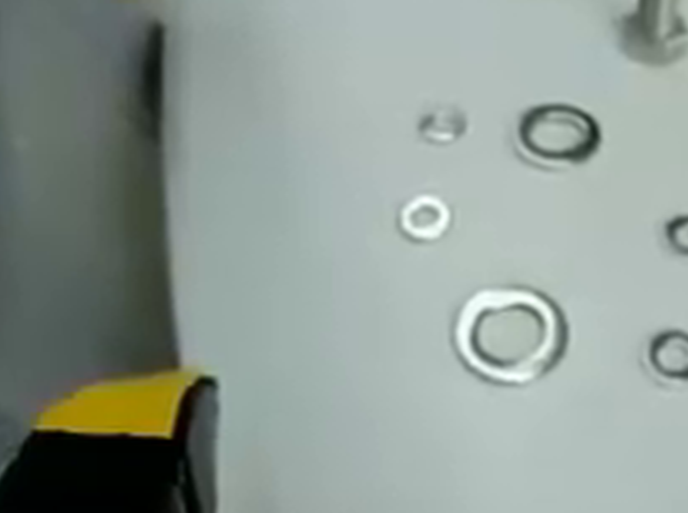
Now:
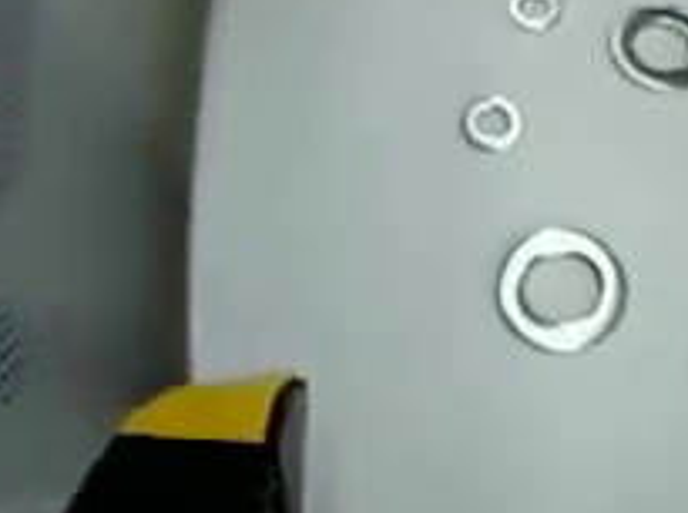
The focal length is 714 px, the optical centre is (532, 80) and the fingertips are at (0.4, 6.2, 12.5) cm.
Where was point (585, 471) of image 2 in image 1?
[557, 474]
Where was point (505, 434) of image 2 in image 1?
[485, 458]
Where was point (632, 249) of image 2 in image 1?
[564, 292]
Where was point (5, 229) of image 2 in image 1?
[0, 353]
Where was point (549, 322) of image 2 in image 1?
[504, 361]
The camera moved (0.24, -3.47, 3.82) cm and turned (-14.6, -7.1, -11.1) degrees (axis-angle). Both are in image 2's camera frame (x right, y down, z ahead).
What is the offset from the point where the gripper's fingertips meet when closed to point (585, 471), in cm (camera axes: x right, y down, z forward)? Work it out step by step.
In image 1: (557, 474)
Lens distortion: significant, but it mostly cancels in the depth
Corrected for the turn = (557, 474) rotated by (14.6, 7.1, 11.1) degrees = (586, 270)
Parallax in y = 270 - 471 = -201 px
Pixels from centre = 270 - 80 = 190 px
Depth = (focal length * move down - pixels from centre * move ahead) / parallax = (714 * (-3.47) - 190 * 3.82) / (-201) = (-2477.58 - 725.8) / (-201) = -3203.38 / (-201) = 15.9 cm
Right of the camera: about 1.3 cm
Down from the camera: about 9.7 cm
From the fingertips = (right, down, depth) - fingertips = (1.3, 9.7, 15.9) - (0.4, 6.2, 12.5) = (0.9, 3.5, 3.4) cm
Would the fingertips close on that exact spot? no
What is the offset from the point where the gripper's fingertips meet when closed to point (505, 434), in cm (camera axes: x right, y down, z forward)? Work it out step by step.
In image 1: (485, 458)
Lens distortion: significant, but it mostly cancels in the depth
Corrected for the turn = (485, 458) rotated by (14.6, 7.1, 11.1) degrees = (525, 242)
Parallax in y = 242 - 434 = -192 px
Pixels from centre = 242 - 80 = 162 px
Depth = (focal length * move down - pixels from centre * move ahead) / parallax = (714 * (-3.47) - 162 * 3.82) / (-192) = (-2477.58 - 618.84) / (-192) = -3096.42 / (-192) = 16.1 cm
Right of the camera: about -0.7 cm
Down from the camera: about 8.8 cm
From the fingertips = (right, down, depth) - fingertips = (-0.7, 8.8, 16.1) - (0.4, 6.2, 12.5) = (-1.1, 2.6, 3.6) cm
Would the fingertips close on that exact spot? no
